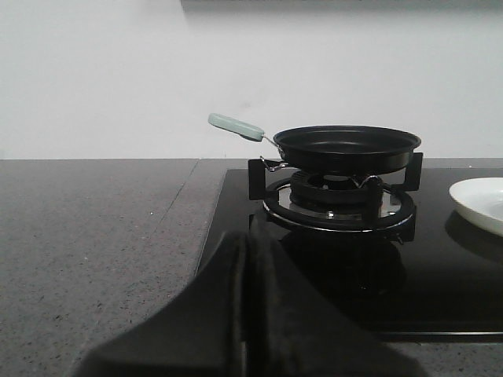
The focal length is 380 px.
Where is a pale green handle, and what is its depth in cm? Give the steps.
Location: (234, 126)
Endpoints: (208, 117), (265, 138)
Apparent size = sqrt((265 - 208)^2 + (138 - 117)^2) = 61 px
Real size: about 6.4 cm
Distance from the camera = focal length * real size / apparent size = 380 * 6.4 / 61 = 39.9 cm
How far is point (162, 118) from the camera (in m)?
0.717
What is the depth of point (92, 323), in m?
0.268
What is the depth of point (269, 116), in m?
0.716
